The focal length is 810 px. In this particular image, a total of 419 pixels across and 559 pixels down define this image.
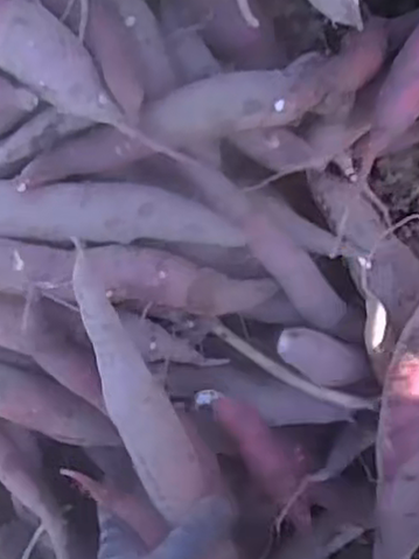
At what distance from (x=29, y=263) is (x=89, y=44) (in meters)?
0.12

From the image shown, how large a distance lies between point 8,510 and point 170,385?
137 mm

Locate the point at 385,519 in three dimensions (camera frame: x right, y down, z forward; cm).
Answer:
(10.2, 14.1, 47.2)

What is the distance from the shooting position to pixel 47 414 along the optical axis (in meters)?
0.48

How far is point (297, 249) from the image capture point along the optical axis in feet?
1.53

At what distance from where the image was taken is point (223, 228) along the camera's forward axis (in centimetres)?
45.1

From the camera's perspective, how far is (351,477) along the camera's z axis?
54.8cm

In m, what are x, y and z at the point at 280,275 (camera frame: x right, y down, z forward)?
(0.039, -0.001, 0.472)

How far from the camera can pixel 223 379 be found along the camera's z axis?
19.79 inches

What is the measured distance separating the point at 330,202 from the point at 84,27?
0.547ft

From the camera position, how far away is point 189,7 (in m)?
0.46

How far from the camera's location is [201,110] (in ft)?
1.42

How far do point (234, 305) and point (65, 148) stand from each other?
12.9 cm

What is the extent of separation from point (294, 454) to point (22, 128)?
26.2cm

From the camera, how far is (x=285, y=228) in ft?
1.54

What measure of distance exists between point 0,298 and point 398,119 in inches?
9.16

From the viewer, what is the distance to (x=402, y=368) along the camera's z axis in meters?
0.44

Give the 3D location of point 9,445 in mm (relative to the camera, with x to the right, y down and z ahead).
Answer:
(-125, 104, 488)
